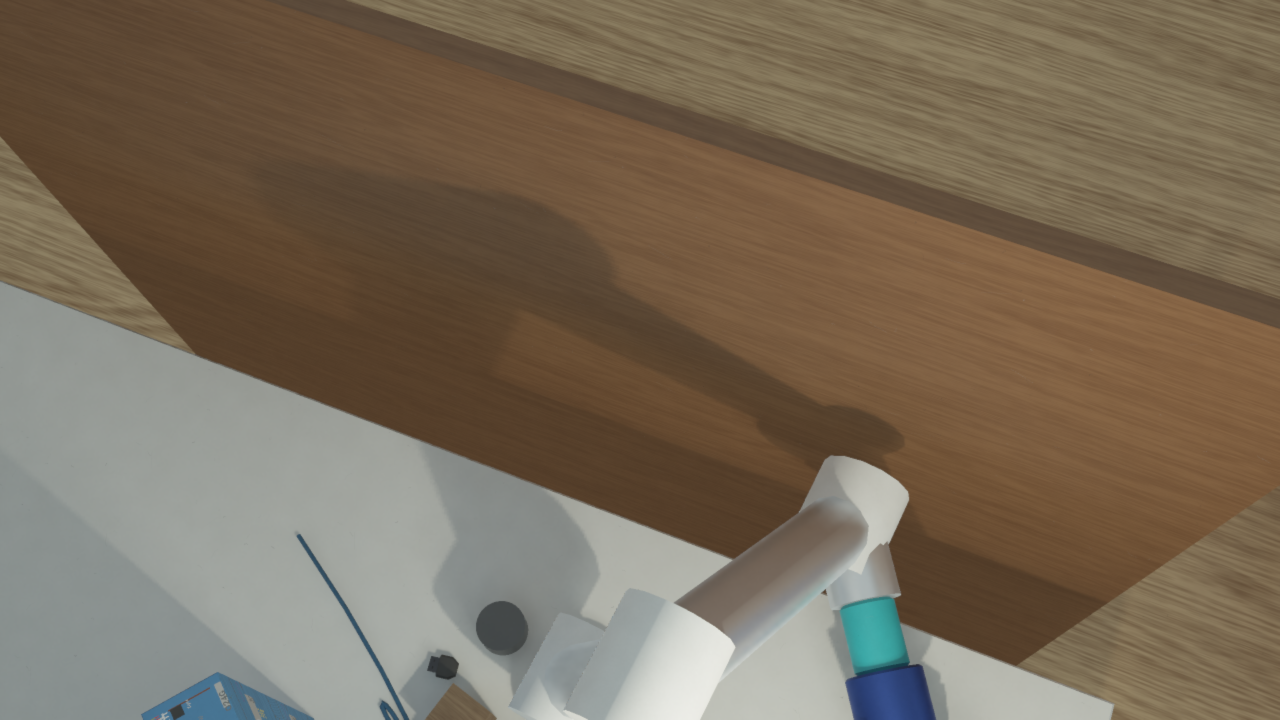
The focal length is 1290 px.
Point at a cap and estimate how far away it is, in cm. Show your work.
Location: (502, 628)
Opposite edges: (483, 609), (520, 646)
Span in the image = √((520 − 483)² + (646 − 609)²) = 52 px
Physical span ≈ 4.9 cm
Distance = focal length × physical span / span in the image = 1290 × 4.9 / 52 = 121.6 cm
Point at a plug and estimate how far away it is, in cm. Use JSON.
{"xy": [443, 666], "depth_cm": 119.9}
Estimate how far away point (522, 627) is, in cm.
119.3
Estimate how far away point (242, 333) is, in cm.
175.5
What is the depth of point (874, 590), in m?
1.076
